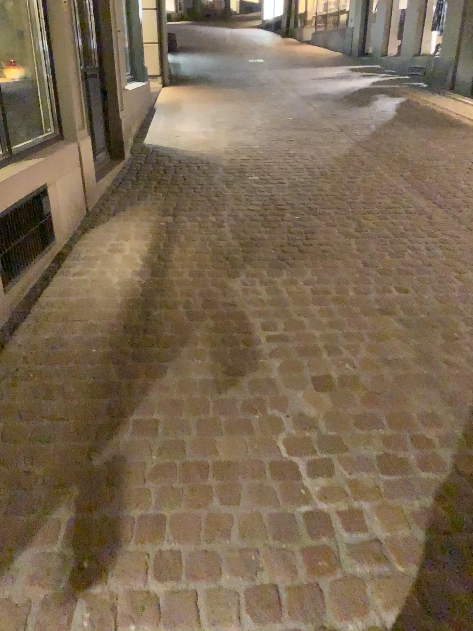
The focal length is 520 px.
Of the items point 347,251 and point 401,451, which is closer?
point 401,451

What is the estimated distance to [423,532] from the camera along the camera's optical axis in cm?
146

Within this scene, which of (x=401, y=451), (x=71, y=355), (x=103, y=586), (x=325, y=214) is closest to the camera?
(x=103, y=586)

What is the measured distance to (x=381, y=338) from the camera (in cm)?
232

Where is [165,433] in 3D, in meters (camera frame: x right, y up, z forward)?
(-0.24, -0.42, 1.77)

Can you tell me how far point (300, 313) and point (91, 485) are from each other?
129 centimetres

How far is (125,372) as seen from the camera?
6.78 ft

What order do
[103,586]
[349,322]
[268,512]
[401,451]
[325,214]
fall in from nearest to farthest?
[103,586] < [268,512] < [401,451] < [349,322] < [325,214]

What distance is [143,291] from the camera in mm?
2652

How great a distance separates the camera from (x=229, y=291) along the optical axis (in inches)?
105

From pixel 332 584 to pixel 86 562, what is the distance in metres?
0.63

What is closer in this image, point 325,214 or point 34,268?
point 34,268

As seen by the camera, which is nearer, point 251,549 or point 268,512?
point 251,549

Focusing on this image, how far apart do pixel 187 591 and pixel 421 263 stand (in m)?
2.30

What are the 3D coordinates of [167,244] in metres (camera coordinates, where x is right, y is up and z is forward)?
(-0.41, 0.39, 3.17)

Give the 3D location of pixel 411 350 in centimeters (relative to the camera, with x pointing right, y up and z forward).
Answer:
(75, -18, 224)

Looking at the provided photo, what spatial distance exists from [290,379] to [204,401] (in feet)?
1.18

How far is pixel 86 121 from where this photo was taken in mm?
4023

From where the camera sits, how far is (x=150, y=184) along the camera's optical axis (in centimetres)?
420

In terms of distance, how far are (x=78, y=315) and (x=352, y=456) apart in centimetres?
140

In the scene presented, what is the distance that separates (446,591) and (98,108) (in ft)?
13.4

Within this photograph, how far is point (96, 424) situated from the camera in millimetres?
1798

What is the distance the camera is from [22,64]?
8.74 feet
